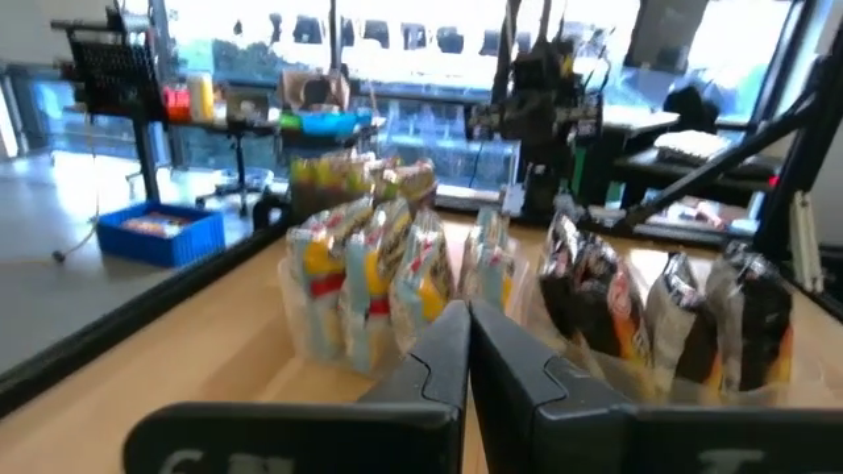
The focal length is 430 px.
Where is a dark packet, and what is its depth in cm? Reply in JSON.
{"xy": [677, 315], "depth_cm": 28.6}
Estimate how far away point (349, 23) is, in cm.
335.4
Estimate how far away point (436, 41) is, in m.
3.279
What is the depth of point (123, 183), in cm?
340.7
